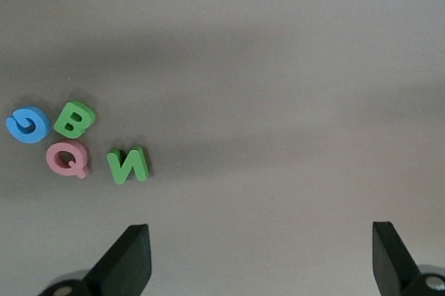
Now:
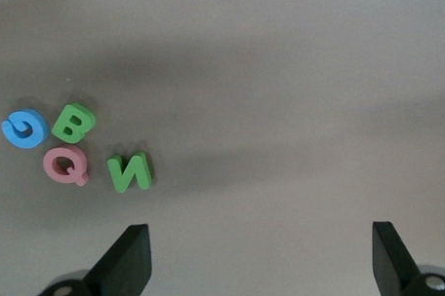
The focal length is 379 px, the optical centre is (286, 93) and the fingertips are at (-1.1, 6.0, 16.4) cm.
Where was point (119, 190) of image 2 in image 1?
[118, 182]
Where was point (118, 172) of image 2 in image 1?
[117, 166]
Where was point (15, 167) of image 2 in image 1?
[19, 161]
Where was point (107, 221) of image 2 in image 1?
[106, 211]
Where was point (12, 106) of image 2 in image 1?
[15, 104]
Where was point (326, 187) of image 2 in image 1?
[317, 174]
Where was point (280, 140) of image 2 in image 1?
[274, 130]
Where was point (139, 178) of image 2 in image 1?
[137, 171]
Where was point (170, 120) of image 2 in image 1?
[166, 115]
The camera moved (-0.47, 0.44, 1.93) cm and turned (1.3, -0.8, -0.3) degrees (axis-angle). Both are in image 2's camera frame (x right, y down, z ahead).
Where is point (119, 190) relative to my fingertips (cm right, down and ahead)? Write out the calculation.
Match in image 1: (118, 182)
Lens distortion: small
Corrected for the turn = (118, 182) rotated by (-1.3, 0.8, 0.3) degrees = (123, 190)
Disparity in x = 123 - 119 = 4 px, too small to triangulate
Depth ≈ 31.5 cm
Right of the camera ≈ -14.0 cm
Down from the camera ≈ 8.2 cm
Offset = (right, down, depth) - fingertips = (-14.0, 8.2, 31.5) - (-1.1, 6.0, 16.4) = (-12.9, 2.2, 15.1) cm
Between the fingers? no
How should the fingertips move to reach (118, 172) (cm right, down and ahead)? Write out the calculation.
Match in image 1: (117, 166)
Lens distortion: small
Corrected for the turn = (117, 166) rotated by (-1.3, 0.8, 0.3) degrees = (122, 174)
Disparity in x = 122 - 118 = 4 px, too small to triangulate
Depth ≈ 31.1 cm
Right of the camera ≈ -13.9 cm
Down from the camera ≈ 6.6 cm
Offset = (right, down, depth) - fingertips = (-13.9, 6.6, 31.1) - (-1.1, 6.0, 16.4) = (-12.8, 0.6, 14.7) cm
Between the fingers? no
